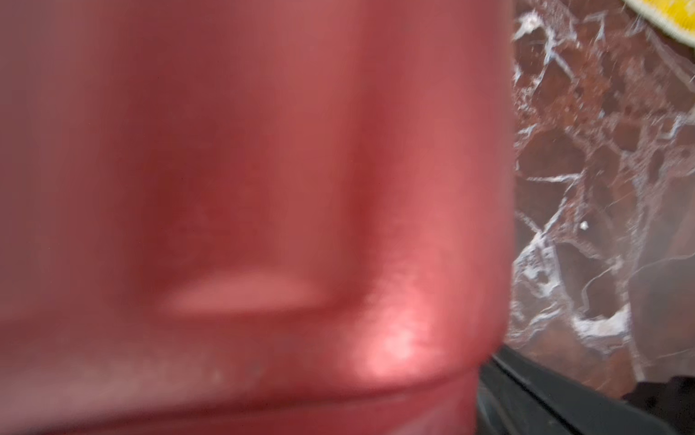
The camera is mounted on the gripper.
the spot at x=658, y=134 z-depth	31 cm
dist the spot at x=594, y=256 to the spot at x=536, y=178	9 cm
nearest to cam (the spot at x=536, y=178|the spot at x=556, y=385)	the spot at x=556, y=385
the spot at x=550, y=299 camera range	29 cm
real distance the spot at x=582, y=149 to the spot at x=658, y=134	9 cm
